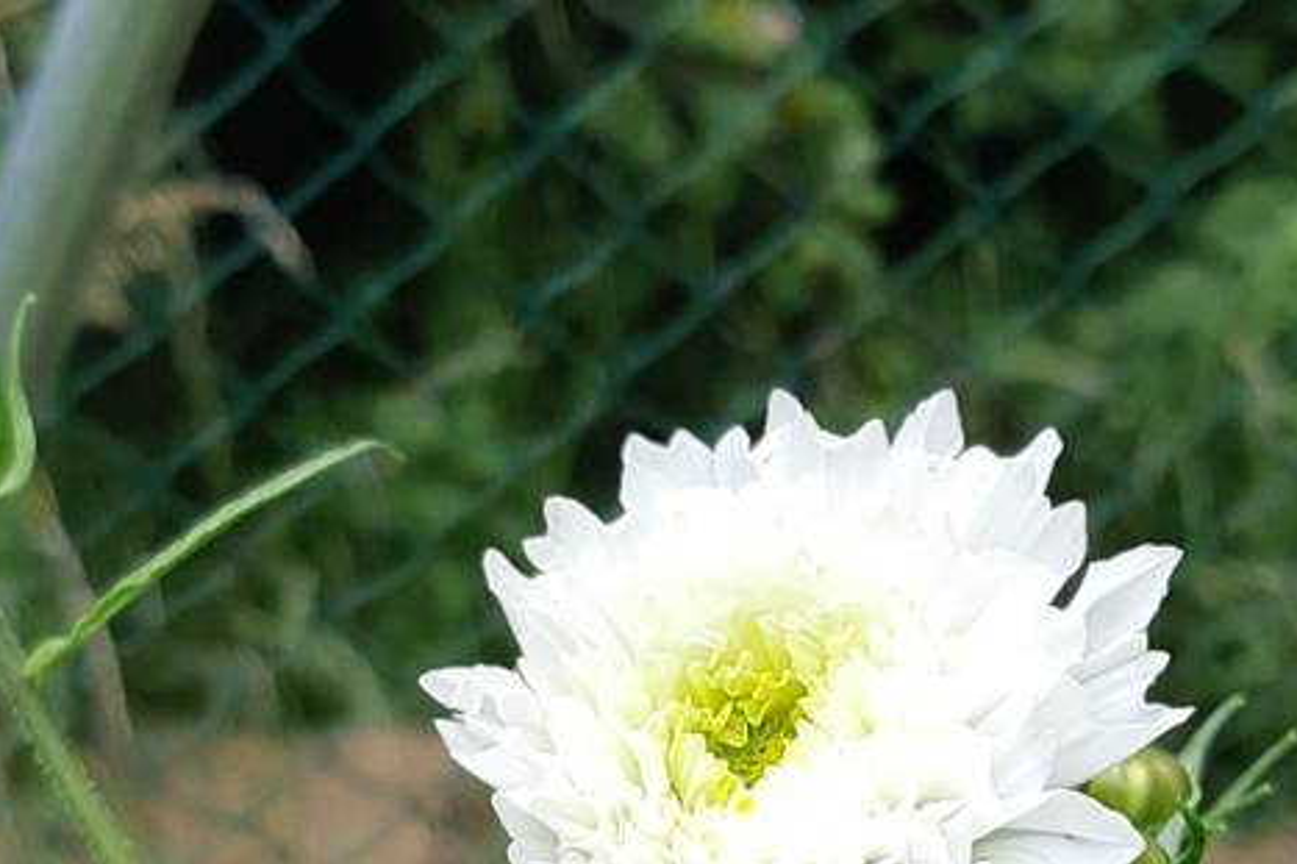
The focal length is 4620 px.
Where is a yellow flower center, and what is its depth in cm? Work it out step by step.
Pixel: (748, 701)
Edges: (676, 793), (817, 618)
Size in pixels = √((817 − 676)² + (793 − 618)²) = 225 px
Physical size ≈ 1.9 cm
Depth = focal length × physical size ÷ size in pixels = 4620 × 1.9 ÷ 225 = 39.0 cm
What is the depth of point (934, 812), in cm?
37.4
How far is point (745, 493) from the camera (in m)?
0.40
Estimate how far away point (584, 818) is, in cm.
38.5
